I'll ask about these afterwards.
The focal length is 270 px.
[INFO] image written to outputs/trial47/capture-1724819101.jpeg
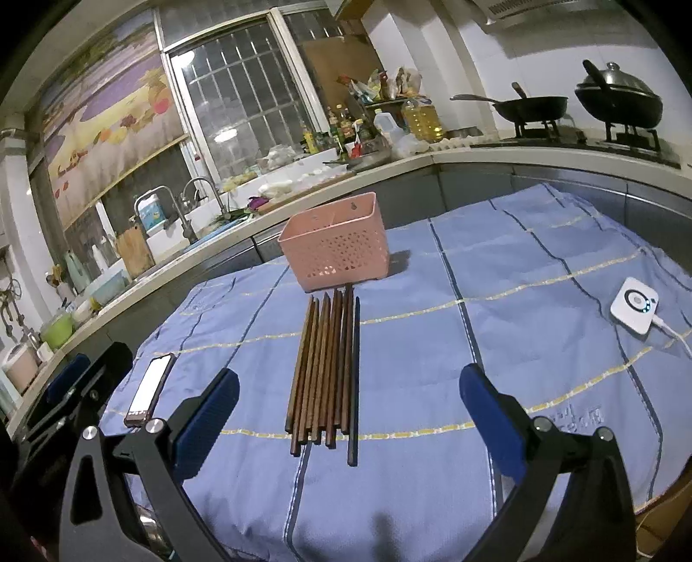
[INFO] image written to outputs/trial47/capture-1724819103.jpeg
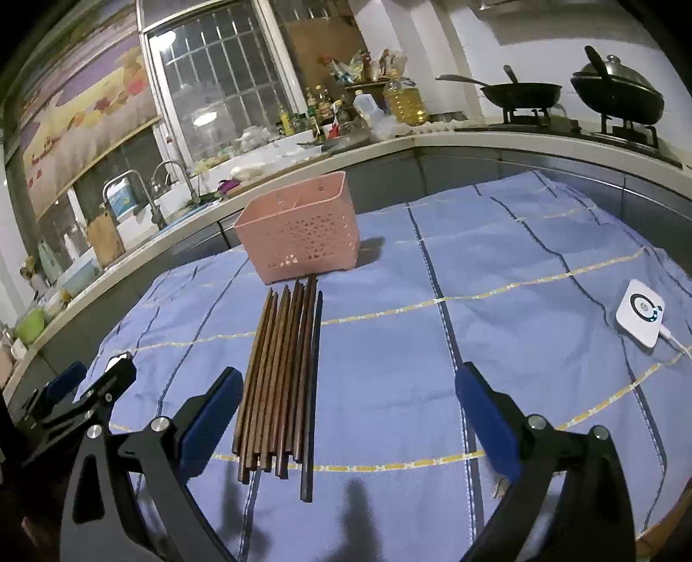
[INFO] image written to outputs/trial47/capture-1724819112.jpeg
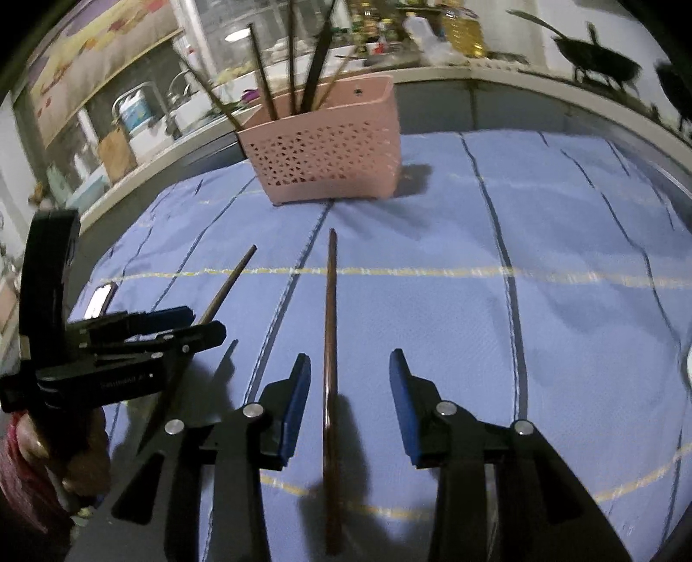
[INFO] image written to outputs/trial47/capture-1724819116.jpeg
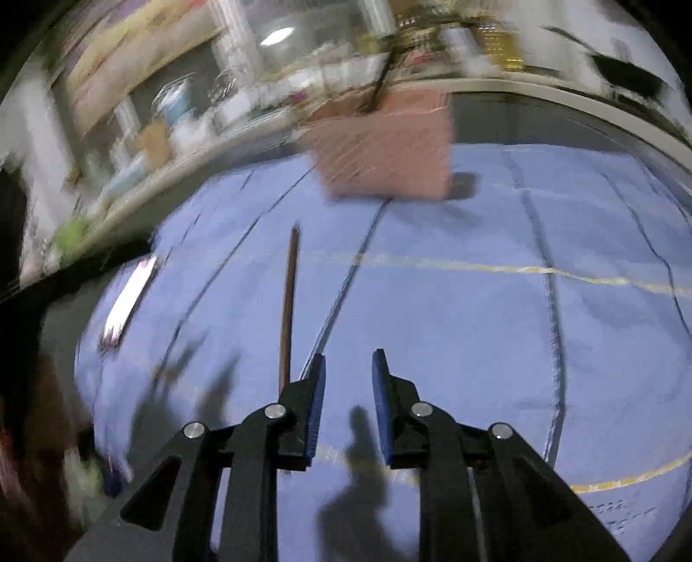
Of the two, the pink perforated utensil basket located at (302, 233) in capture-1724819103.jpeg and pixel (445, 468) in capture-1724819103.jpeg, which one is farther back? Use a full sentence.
Of the two, the pink perforated utensil basket located at (302, 233) in capture-1724819103.jpeg and pixel (445, 468) in capture-1724819103.jpeg, the farther is the pink perforated utensil basket located at (302, 233) in capture-1724819103.jpeg.
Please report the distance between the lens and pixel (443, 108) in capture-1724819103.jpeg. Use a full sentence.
The camera is separated from pixel (443, 108) in capture-1724819103.jpeg by 1.036 meters.
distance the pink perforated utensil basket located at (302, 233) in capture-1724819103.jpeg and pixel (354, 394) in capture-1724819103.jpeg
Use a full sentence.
The pink perforated utensil basket located at (302, 233) in capture-1724819103.jpeg and pixel (354, 394) in capture-1724819103.jpeg sit about 0.218 meters from each other.
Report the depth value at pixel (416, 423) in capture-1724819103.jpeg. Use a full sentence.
Relative to the camera, pixel (416, 423) in capture-1724819103.jpeg sits at a depth of 0.174 meters.
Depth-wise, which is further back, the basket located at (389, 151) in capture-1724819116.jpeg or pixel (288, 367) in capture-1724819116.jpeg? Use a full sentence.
Of the basket located at (389, 151) in capture-1724819116.jpeg and pixel (288, 367) in capture-1724819116.jpeg, the one farther from the camera is the basket located at (389, 151) in capture-1724819116.jpeg.
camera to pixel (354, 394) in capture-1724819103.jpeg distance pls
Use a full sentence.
Pixel (354, 394) in capture-1724819103.jpeg is at a depth of 0.210 meters.
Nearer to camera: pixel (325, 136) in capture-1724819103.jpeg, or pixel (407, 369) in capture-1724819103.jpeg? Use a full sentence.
Between pixel (325, 136) in capture-1724819103.jpeg and pixel (407, 369) in capture-1724819103.jpeg, the one that comes first in depth is pixel (407, 369) in capture-1724819103.jpeg.
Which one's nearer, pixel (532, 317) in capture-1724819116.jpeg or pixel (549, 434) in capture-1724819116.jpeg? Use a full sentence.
Depth-wise, of pixel (532, 317) in capture-1724819116.jpeg and pixel (549, 434) in capture-1724819116.jpeg, the nearer is pixel (549, 434) in capture-1724819116.jpeg.
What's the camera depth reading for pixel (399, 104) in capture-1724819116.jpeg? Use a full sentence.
The camera depth at pixel (399, 104) in capture-1724819116.jpeg is 0.266 meters.
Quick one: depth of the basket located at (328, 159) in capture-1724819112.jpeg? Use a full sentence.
The camera is separated from the basket located at (328, 159) in capture-1724819112.jpeg by 0.235 meters.
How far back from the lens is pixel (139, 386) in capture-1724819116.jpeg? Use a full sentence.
From where the picture was taken, pixel (139, 386) in capture-1724819116.jpeg is about 0.209 meters away.
